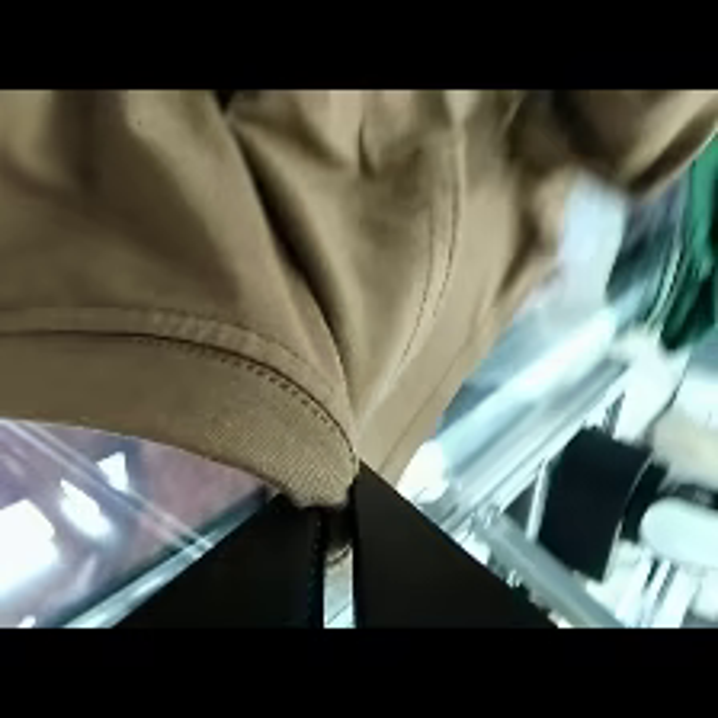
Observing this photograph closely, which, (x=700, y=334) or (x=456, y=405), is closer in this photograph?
(x=456, y=405)

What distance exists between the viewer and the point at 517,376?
62.3 cm

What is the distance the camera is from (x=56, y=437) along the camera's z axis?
29.1cm

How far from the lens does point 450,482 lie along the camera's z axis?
1.919 feet

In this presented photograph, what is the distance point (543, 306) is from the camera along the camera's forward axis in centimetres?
63.4

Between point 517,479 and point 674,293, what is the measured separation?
0.364 m

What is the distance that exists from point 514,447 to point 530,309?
13.3cm

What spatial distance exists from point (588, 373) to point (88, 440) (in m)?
0.607

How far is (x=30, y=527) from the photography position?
0.976 ft

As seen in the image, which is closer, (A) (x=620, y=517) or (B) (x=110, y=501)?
(B) (x=110, y=501)

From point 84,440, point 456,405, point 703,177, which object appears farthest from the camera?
point 703,177

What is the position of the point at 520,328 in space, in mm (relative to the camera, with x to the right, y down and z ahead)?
(147, -34, 608)

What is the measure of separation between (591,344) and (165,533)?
530 millimetres

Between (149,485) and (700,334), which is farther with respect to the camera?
(700,334)

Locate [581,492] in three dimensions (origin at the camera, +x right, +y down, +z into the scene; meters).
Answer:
(0.229, 0.112, 0.713)

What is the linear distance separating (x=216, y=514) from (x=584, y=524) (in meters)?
0.449

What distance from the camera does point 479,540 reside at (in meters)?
0.599

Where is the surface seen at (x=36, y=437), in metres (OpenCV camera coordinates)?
(-0.110, 0.024, 0.285)

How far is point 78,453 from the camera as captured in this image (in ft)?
0.993

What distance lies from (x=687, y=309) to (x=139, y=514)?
0.743 m

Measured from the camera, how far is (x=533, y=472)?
0.689 meters

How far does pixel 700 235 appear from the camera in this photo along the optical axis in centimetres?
81.0

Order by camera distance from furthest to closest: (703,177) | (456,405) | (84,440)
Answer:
1. (703,177)
2. (456,405)
3. (84,440)
